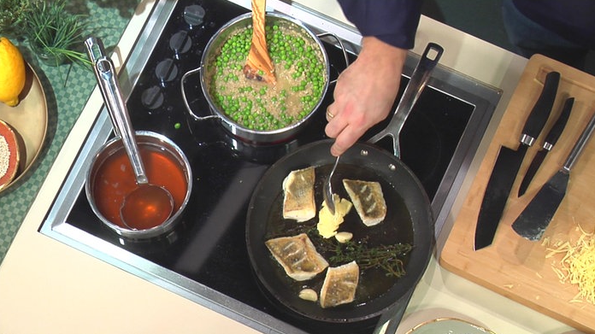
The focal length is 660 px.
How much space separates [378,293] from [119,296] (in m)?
0.60

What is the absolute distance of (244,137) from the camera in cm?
161

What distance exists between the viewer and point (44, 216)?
1.57m

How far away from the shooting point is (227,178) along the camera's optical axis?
1.63 meters

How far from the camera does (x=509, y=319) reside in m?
1.55

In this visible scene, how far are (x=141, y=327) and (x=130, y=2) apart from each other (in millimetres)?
838

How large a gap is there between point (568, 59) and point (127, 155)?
1.28 metres

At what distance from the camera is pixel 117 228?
57.5 inches

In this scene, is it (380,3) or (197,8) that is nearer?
(380,3)

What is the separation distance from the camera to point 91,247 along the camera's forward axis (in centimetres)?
155

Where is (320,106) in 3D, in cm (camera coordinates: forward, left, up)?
(162, -6, 15)

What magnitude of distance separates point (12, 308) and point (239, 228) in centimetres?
55

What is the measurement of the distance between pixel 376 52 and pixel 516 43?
2.54 ft

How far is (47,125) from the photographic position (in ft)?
5.38

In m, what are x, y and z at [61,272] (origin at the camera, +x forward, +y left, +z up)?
(1.54, 0.55, -0.25)

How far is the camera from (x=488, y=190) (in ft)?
5.02

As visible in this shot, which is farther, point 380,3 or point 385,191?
point 385,191

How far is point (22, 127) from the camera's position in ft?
5.37

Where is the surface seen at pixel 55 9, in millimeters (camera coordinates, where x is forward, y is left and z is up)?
(1677, 615, 399)

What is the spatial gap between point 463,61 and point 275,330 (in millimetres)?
828
